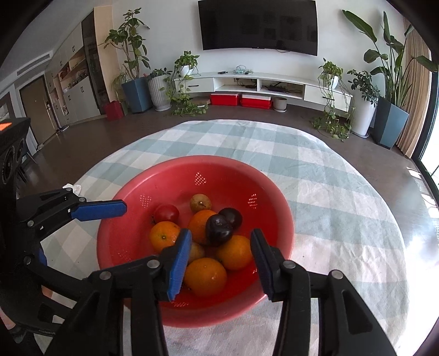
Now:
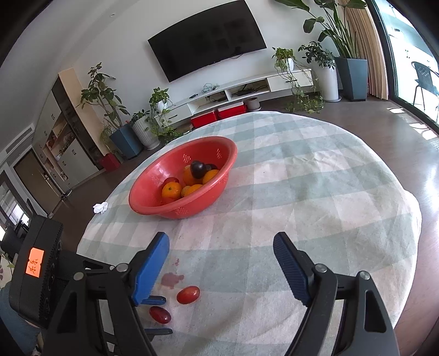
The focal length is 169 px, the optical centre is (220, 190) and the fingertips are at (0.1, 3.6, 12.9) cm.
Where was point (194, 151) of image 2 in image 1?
[216, 176]
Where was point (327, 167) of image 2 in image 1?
[369, 275]
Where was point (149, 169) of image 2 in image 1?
[142, 178]
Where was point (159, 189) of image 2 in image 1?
[147, 215]
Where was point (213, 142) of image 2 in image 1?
[249, 178]
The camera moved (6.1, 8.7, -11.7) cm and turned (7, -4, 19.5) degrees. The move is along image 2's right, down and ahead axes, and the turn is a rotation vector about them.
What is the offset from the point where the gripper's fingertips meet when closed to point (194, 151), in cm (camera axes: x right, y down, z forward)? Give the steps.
Same point in image 1: (216, 176)
Lens distortion: small
Without the rotation = (216, 176) rotated by (-7, 4, -19.5) degrees = (227, 196)
Parallax in y = 196 − 151 = 45 px
Pixels from centre = 196 − 190 = 6 px
Depth = (focal length × move down − pixels from centre × move ahead) ÷ parallax = (169 × 8.7 − 6 × (-11.7)) ÷ 45 = (1470.3 − (-70.2)) ÷ 45 = 1540.5 ÷ 45 = 34.2 cm
Right of the camera ≈ -5.2 cm
Down from the camera ≈ -8.1 cm
From the fingertips = (right, down, depth) − fingertips = (-5.2, -8.1, 34.2) − (0.1, 3.6, 12.9) = (-5.3, -11.7, 21.3) cm
Between the fingers? no
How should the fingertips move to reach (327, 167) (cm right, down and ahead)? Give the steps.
Same point in image 1: (369, 275)
Lens distortion: too large to triangulate
Depth by eye ≈ 22.1 cm
Right of the camera ≈ 16.7 cm
Down from the camera ≈ -3.6 cm
From the fingertips = (right, down, depth) − fingertips = (16.7, -3.6, 22.1) − (0.1, 3.6, 12.9) = (16.6, -7.2, 9.2) cm
Between the fingers? no
